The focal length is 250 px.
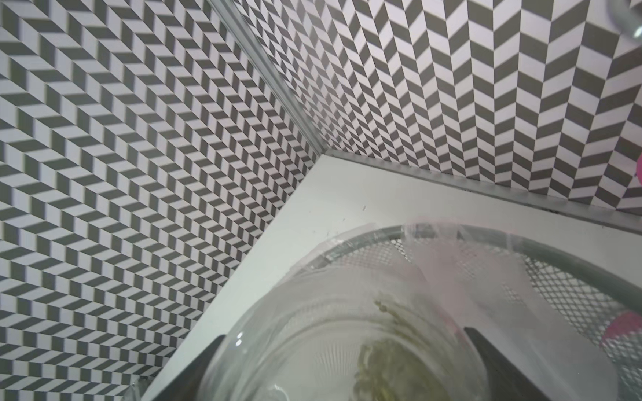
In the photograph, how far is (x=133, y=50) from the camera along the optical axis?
1.398 ft

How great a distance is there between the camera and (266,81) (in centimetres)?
59.3

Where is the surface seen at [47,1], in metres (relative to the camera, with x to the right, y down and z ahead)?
(-0.391, -0.265, 0.352)

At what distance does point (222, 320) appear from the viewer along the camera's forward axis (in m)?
0.538

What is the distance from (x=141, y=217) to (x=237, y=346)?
21.49 inches

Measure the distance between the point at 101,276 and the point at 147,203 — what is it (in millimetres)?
157

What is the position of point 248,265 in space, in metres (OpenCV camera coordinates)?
(-0.176, 0.148, 0.596)

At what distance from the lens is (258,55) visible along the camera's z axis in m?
0.542

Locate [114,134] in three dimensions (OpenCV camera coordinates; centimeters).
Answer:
(-36.8, -11.0, 43.9)

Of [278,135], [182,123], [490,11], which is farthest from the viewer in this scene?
[278,135]

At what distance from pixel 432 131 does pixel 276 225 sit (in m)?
0.407

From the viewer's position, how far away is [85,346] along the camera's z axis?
1.655 feet

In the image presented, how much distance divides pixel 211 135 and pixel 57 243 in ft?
1.063

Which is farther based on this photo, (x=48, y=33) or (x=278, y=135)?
(x=278, y=135)

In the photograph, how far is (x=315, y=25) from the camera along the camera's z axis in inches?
15.12

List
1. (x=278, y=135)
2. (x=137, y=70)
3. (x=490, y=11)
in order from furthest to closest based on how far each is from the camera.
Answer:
1. (x=278, y=135)
2. (x=137, y=70)
3. (x=490, y=11)

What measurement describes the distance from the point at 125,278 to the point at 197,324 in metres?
0.177

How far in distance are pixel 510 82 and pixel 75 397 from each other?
930mm

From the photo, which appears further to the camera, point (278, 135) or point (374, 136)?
point (278, 135)

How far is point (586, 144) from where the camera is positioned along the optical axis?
278 mm

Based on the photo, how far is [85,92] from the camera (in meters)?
0.401

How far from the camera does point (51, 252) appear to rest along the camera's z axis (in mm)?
427
